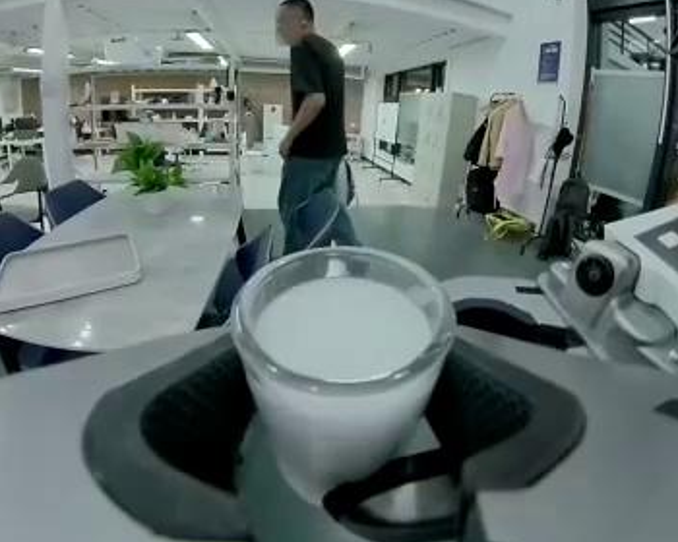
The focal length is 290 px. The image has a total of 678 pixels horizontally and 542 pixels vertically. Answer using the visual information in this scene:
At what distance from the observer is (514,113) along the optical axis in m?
2.40

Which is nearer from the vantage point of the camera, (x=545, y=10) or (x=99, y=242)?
(x=99, y=242)

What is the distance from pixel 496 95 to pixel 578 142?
105.3cm

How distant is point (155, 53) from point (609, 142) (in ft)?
16.04

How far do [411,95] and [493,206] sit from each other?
307.1 cm

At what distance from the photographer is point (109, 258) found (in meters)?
0.70

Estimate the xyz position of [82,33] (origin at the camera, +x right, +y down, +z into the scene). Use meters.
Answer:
(-4.347, -3.535, 2.779)

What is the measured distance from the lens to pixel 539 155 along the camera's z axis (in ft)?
8.51

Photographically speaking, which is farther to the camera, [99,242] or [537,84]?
[537,84]

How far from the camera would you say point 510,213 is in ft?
9.88

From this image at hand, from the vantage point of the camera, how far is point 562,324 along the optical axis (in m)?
0.11

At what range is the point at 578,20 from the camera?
168.7 centimetres

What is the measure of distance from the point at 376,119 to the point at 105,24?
5.29m

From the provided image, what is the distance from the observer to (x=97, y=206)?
40.64 inches

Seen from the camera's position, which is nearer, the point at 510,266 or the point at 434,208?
the point at 510,266

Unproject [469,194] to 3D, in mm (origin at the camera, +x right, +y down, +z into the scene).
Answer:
(1551, -844, 3188)

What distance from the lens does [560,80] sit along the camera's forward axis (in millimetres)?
2117
